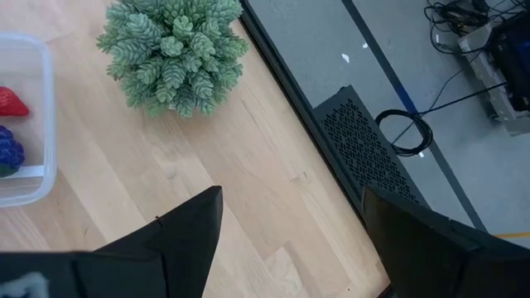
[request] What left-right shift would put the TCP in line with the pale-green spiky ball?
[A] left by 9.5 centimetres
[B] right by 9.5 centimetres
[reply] [A] left by 9.5 centimetres
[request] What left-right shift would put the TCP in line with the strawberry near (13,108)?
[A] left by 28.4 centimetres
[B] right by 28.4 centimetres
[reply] [A] left by 28.4 centimetres
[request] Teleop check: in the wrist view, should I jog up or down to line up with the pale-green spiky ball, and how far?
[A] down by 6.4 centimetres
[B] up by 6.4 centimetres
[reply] [B] up by 6.4 centimetres
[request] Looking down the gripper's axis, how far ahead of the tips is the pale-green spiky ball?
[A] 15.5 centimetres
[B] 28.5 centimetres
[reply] [A] 15.5 centimetres
